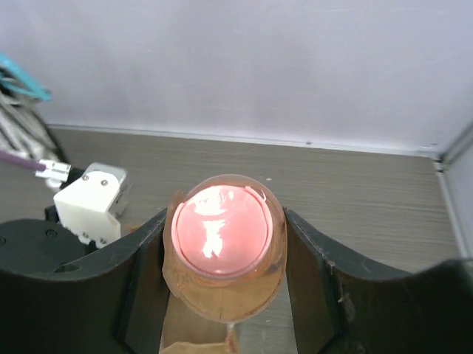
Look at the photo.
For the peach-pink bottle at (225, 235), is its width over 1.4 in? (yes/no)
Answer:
yes
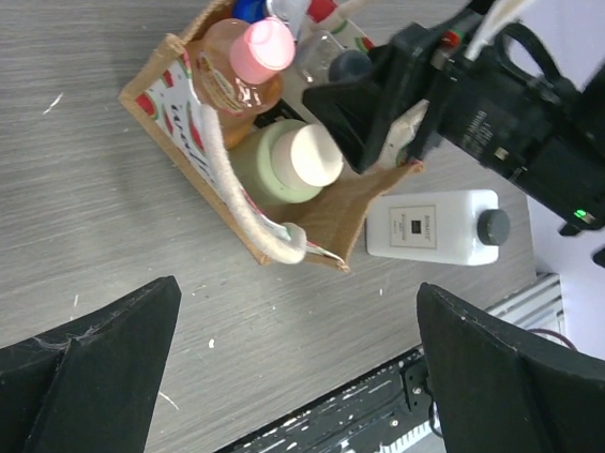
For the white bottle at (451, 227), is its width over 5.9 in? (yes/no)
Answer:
no
